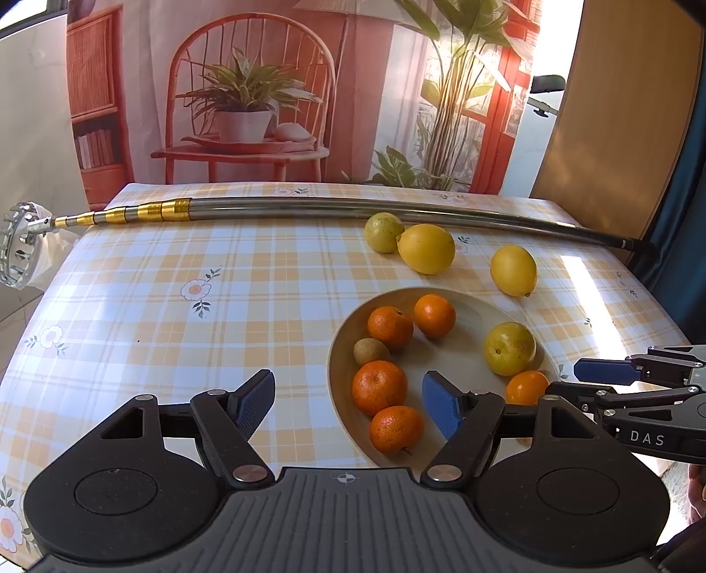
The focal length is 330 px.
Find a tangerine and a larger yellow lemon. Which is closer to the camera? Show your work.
Tangerine: pixel (378, 386), depth ≈ 21.0 cm
Larger yellow lemon: pixel (427, 247), depth ≈ 33.2 cm
Compare the depths: 21.0 < 33.2
Closer: tangerine
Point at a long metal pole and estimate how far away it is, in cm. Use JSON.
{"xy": [219, 207], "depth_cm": 38.9}
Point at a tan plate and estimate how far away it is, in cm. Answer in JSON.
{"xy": [457, 355], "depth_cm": 27.5}
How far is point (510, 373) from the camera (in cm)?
24.2
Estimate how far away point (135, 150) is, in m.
0.673
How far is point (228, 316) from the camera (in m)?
0.284
